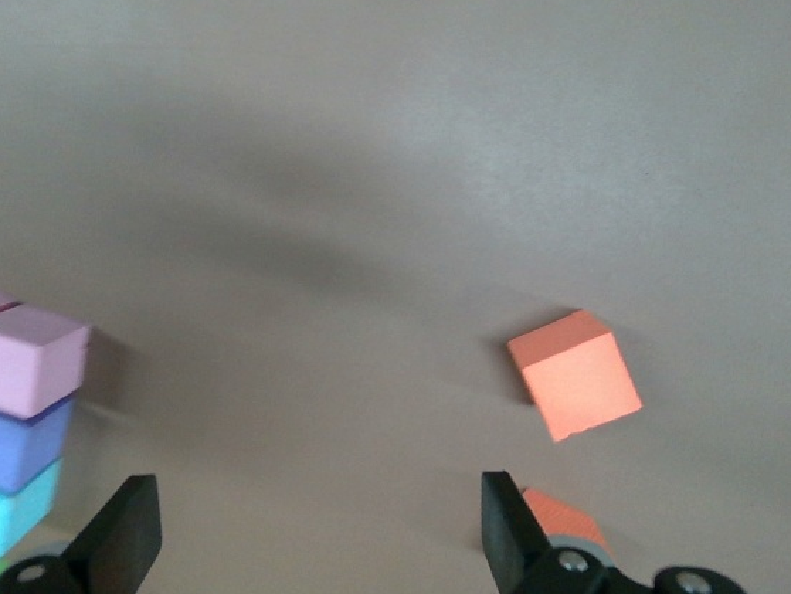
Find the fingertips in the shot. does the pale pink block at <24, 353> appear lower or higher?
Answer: higher
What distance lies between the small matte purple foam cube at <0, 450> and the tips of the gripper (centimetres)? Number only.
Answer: 37.8
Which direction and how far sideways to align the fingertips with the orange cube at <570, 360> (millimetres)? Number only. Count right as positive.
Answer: +155
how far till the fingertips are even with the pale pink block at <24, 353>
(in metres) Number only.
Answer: 0.233
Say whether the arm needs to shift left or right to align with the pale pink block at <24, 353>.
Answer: left
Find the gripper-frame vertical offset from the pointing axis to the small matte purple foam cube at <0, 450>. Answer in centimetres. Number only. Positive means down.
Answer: +10.1
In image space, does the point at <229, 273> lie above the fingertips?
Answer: yes
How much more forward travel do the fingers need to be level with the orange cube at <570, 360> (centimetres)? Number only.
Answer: 19.9
